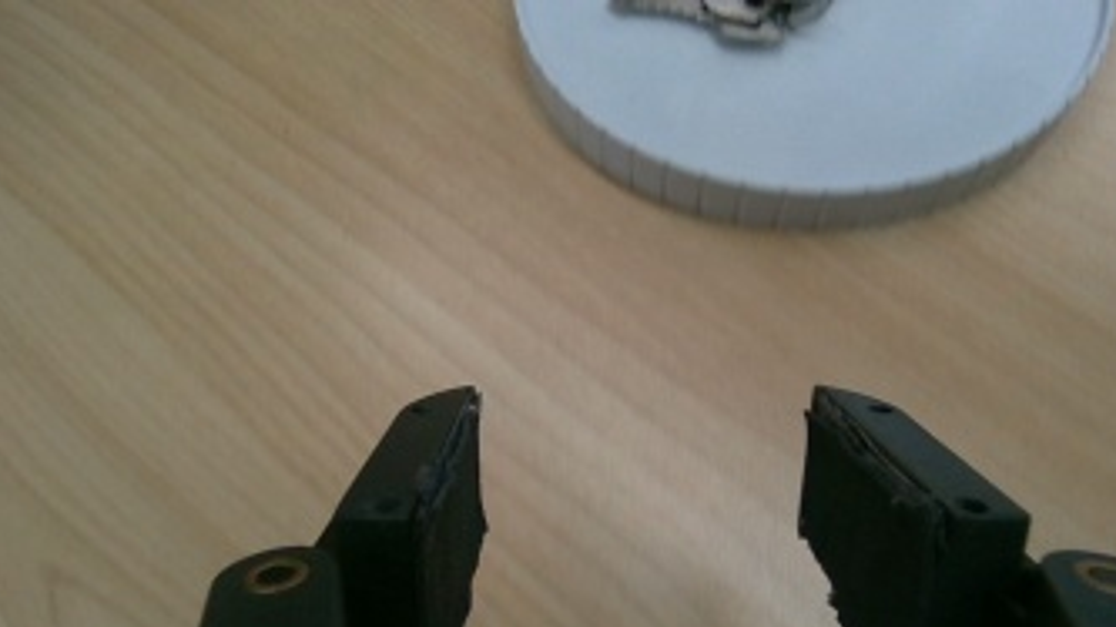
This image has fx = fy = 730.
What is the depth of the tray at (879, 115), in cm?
18.9
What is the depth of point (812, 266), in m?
0.187
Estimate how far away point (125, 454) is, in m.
0.182
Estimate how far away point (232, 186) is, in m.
0.212
